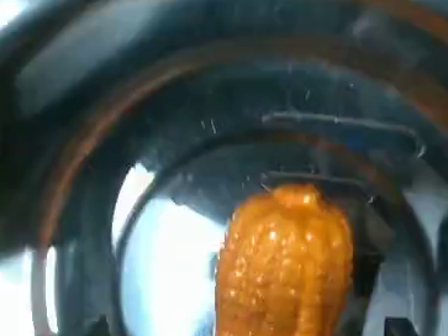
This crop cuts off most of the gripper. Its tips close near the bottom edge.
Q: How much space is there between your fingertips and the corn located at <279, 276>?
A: 1.9 cm
